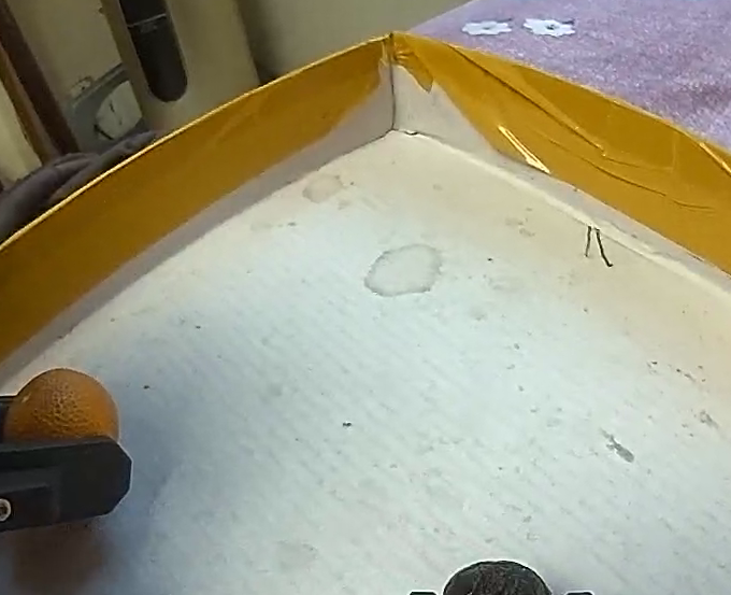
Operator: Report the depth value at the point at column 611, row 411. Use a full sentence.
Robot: By my estimate, the point at column 611, row 411 is 15.1 cm from the camera.
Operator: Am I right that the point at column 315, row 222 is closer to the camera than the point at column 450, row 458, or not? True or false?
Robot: False
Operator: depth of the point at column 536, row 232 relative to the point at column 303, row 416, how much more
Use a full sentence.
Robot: Measured from the camera, the point at column 536, row 232 sits behind the point at column 303, row 416 by 3.4 cm.
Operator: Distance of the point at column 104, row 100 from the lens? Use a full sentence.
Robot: From the lens, the point at column 104, row 100 is about 185.4 cm away.
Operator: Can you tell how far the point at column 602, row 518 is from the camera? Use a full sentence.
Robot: Along the camera's viewing axis, the point at column 602, row 518 is 13.2 cm out.
